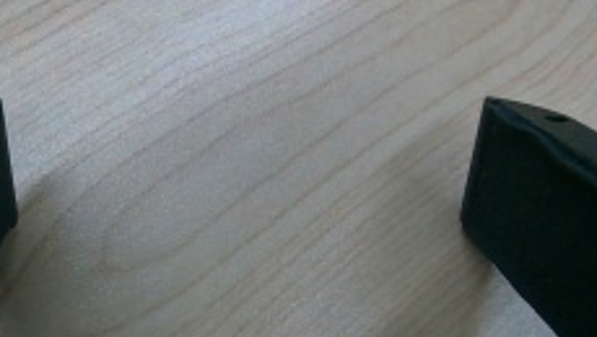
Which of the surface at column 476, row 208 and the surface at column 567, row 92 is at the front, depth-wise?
The surface at column 476, row 208.
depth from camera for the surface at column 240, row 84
Approximately 111mm.
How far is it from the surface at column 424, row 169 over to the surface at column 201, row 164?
Approximately 42mm.
